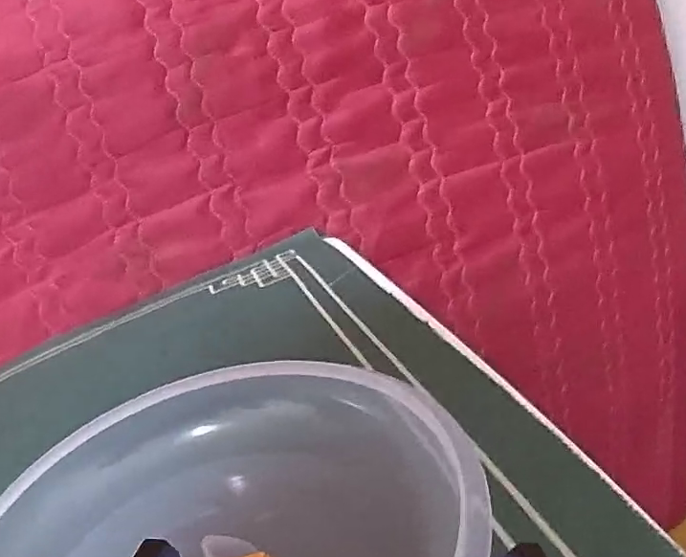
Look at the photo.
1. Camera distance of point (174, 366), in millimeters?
391
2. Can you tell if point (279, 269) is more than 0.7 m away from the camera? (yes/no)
No
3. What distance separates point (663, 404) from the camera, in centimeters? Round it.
76
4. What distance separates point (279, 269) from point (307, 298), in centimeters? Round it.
8
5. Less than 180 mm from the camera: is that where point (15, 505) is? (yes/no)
No
